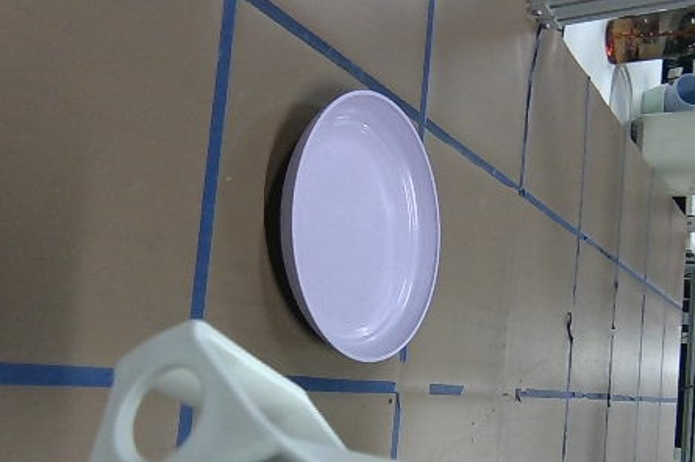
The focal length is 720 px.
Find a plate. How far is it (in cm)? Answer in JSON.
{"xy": [361, 203], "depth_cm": 55.4}
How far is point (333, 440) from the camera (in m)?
0.174
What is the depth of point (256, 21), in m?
0.450
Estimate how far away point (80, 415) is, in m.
0.355
